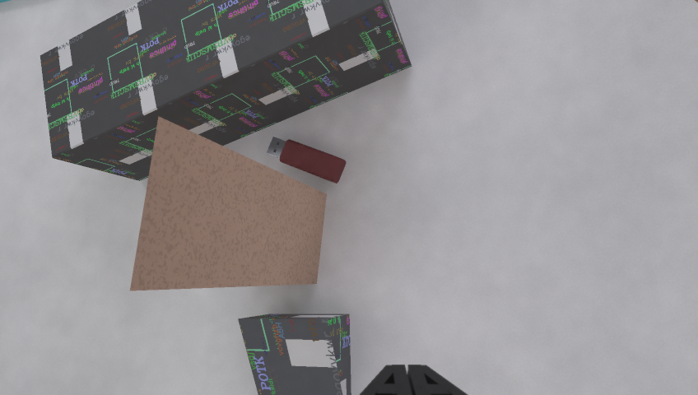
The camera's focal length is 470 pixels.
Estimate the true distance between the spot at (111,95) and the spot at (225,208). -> around 0.13 metres
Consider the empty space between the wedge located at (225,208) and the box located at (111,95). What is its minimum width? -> around 0.04 metres
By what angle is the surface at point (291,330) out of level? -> around 28 deg
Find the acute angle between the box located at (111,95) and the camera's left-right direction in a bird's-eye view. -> around 16 deg
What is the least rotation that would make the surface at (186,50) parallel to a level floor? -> around 0 deg
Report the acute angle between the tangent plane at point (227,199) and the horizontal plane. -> around 90 deg
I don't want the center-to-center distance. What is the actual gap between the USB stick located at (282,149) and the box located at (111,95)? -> around 0.01 metres
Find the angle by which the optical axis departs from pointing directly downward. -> around 21 deg
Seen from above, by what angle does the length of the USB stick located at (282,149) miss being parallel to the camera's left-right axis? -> around 24 deg
